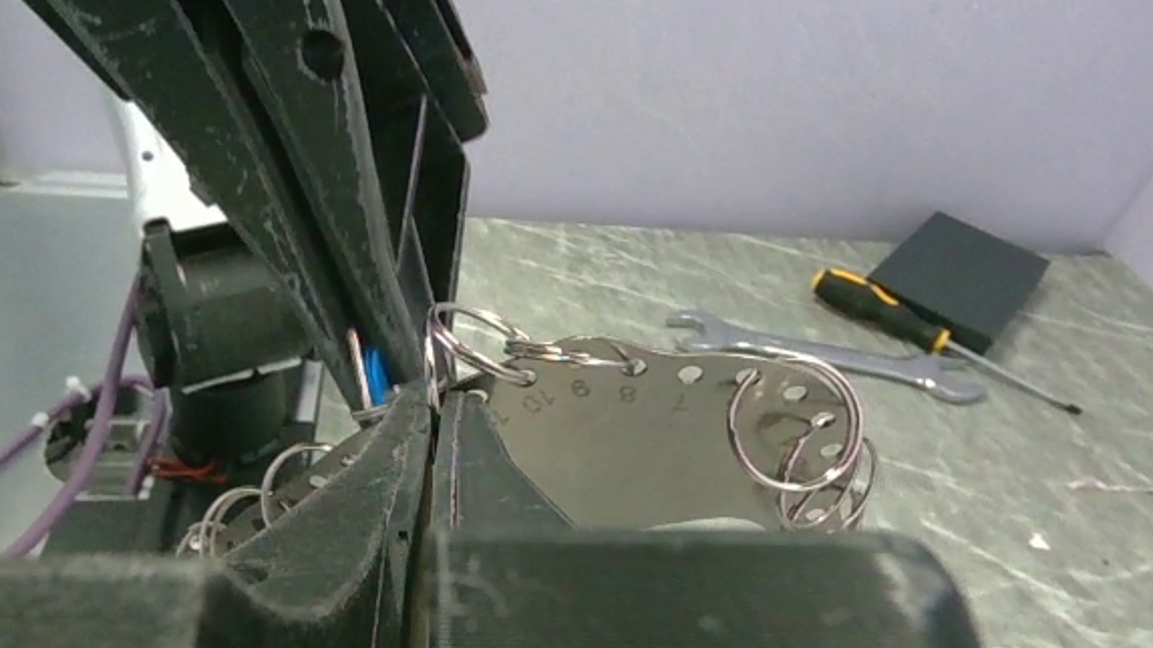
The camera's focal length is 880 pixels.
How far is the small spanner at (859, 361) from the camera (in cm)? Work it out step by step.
Physical size ≈ 22.8 cm
Endpoints: (666, 323), (984, 387)
Apparent size = √((984 − 666)² + (387 − 323)²) = 324 px
Depth = focal length × physical size ÷ apparent size = 880 × 22.8 ÷ 324 = 61.9 cm
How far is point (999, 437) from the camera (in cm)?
58.3
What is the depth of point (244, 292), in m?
0.41
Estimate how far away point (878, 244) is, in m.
0.77
